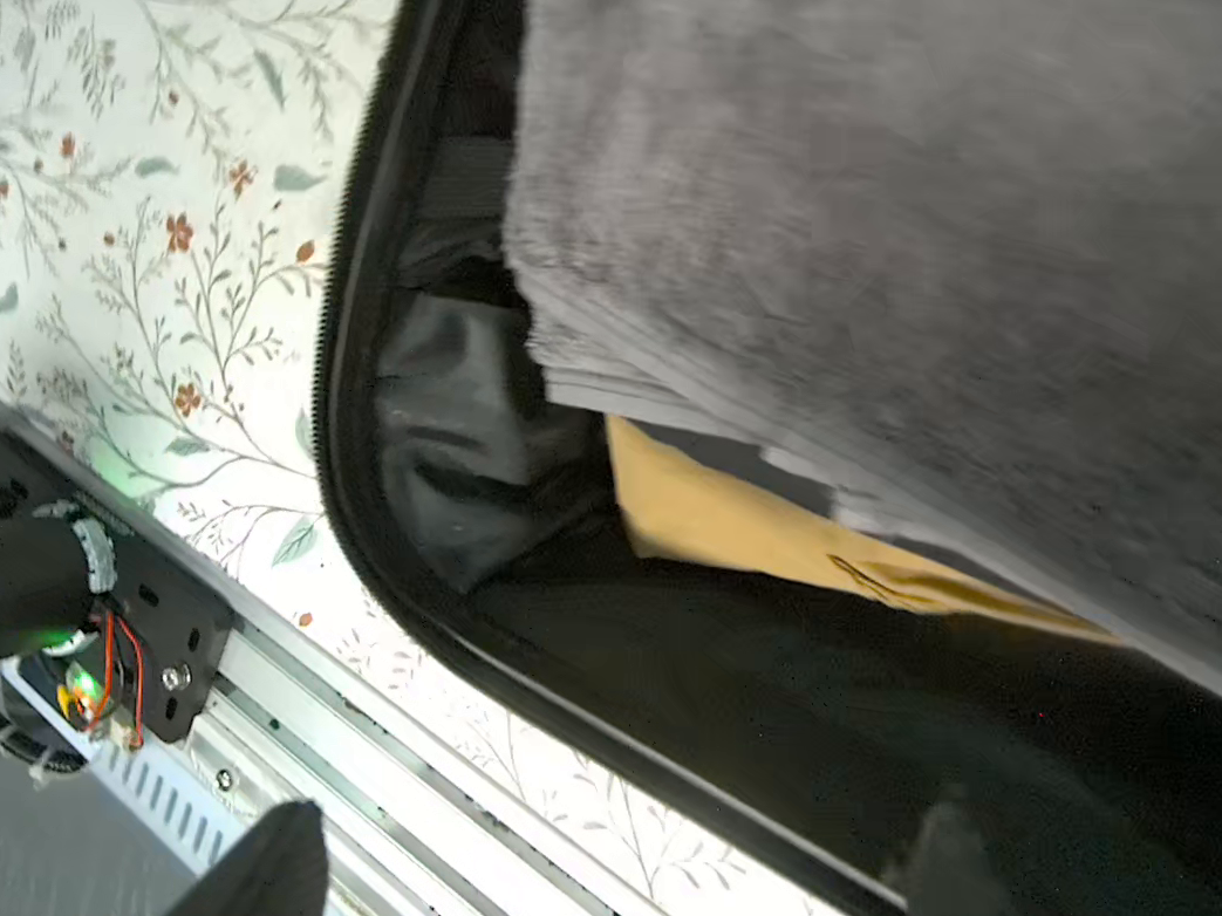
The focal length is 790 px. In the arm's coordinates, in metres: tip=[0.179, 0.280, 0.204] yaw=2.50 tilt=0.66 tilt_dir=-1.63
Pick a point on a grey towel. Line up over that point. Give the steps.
Grey towel: at (1156, 107)
Where the gripper would land: (819, 609)
Gap right in the image ≈ 0.074 m
Gap up in the image ≈ 0.100 m
Image right, in the arm's axes = (cos(yaw), sin(yaw)) = (cos(2.50), sin(2.50)) = (-0.801, 0.598)
Image up, in the arm's axes = (-sin(yaw), cos(yaw)) = (-0.598, -0.801)
Move = gap right * image right + gap up * image up = 0.074 * (-0.801, 0.598) + 0.100 * (-0.598, -0.801) = (-0.119, -0.036) m
Target = tip + move = (0.179, 0.280) + (-0.119, -0.036) = (0.060, 0.244) m
Length of the move = sqrt((-0.119)^2 + (-0.036)^2) = 0.124 m
Lined up before the move (within 0.02 m)? 0.124 >= 0.02, so no
